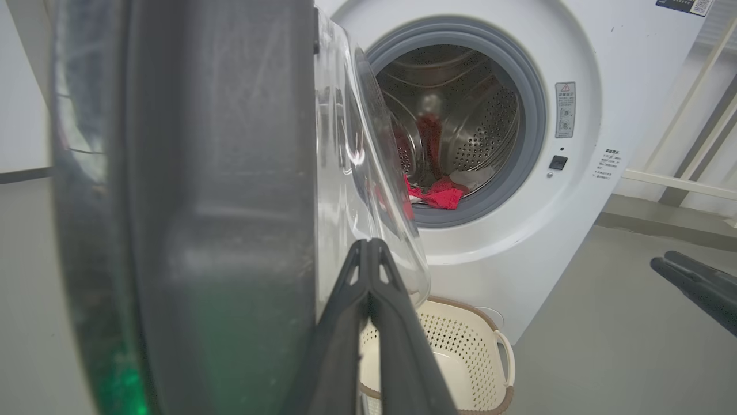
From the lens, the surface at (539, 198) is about 492 millimetres away.
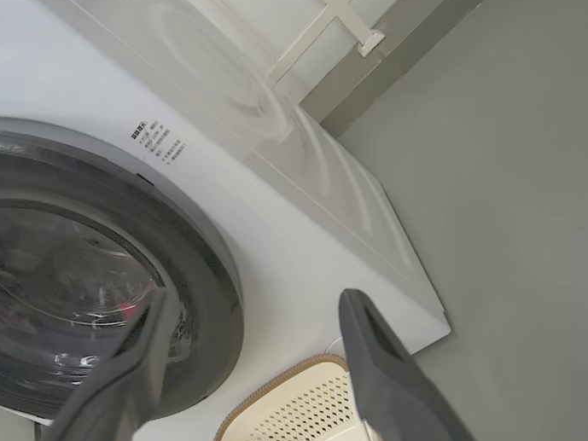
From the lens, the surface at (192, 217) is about 425 millimetres away.
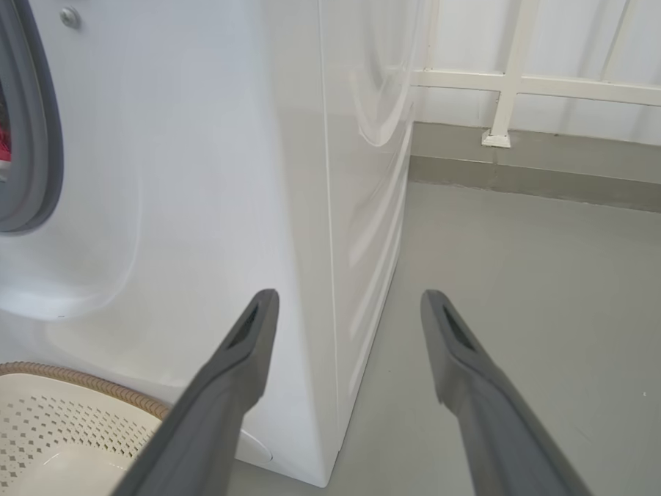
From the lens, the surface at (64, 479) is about 414 millimetres away.
